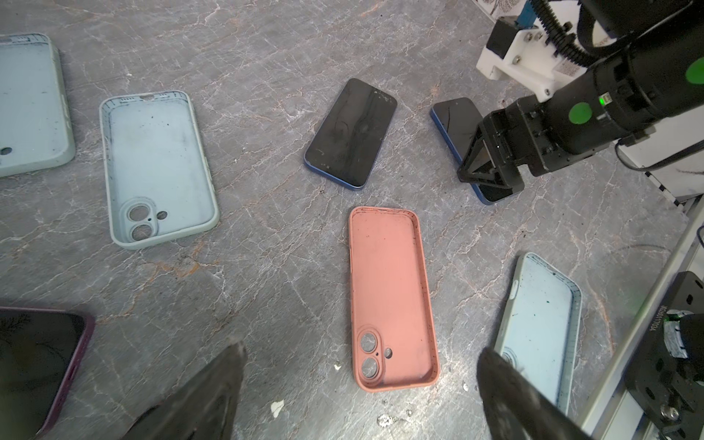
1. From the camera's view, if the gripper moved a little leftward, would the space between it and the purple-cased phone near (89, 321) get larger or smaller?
smaller
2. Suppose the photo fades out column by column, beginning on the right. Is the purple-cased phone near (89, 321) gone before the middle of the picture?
no
